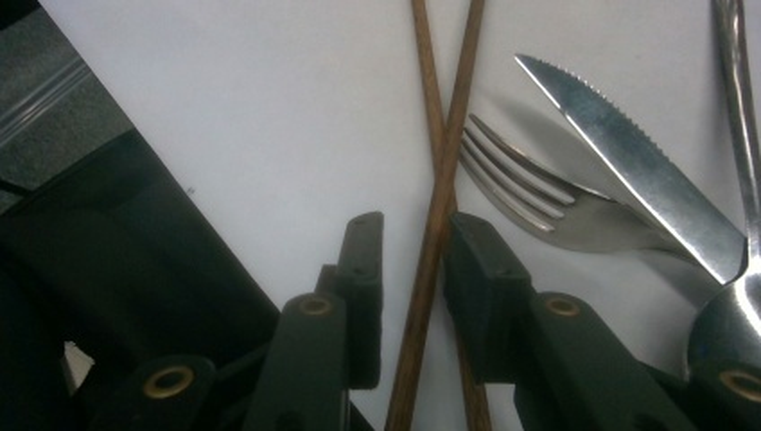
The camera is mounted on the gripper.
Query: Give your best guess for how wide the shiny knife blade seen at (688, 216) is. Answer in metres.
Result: 0.014 metres
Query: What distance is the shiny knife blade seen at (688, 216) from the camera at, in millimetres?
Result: 108 millimetres
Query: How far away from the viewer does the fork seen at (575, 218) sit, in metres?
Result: 0.123 metres
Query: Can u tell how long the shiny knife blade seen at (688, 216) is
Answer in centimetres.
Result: 8.2 centimetres
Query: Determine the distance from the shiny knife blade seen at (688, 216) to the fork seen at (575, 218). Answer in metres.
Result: 0.029 metres
